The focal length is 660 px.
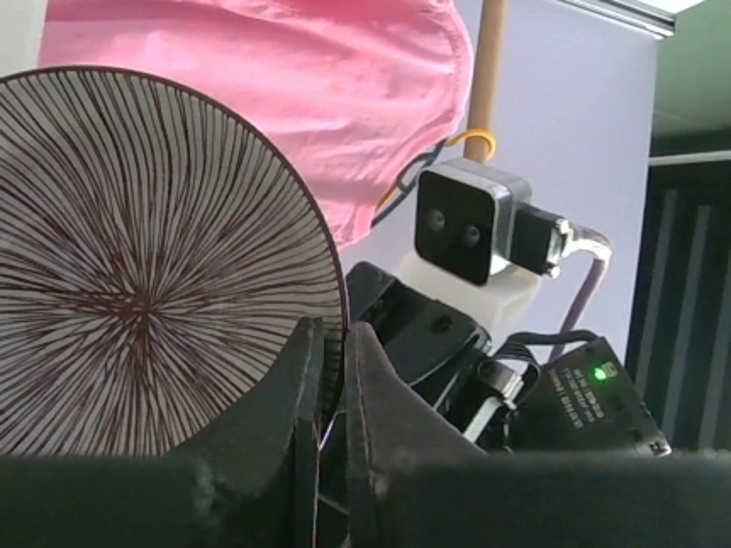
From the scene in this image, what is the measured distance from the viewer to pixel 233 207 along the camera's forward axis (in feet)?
0.493

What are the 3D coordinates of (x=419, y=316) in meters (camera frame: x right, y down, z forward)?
(0.020, 0.015, 0.244)

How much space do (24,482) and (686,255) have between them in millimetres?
2743

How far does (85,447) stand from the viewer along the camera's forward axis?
0.514ft

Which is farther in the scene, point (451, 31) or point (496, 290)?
point (451, 31)

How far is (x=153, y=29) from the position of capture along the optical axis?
0.484 meters

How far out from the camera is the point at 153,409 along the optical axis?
0.159 m

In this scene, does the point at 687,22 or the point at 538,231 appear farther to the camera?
the point at 687,22

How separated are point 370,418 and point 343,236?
0.676 m

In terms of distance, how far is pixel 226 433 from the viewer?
8.4cm

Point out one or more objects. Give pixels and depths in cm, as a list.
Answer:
- striped bowl (82, 265): 15.8 cm

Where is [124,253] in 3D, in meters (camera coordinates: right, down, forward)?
(-0.058, -0.005, 0.157)

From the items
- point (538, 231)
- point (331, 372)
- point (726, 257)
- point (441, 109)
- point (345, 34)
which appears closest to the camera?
point (331, 372)

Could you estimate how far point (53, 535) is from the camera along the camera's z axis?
3.1 centimetres

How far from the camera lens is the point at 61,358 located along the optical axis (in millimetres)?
158

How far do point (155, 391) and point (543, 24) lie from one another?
86.0 cm

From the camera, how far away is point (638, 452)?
0.287 m

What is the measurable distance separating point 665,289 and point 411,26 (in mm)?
2304
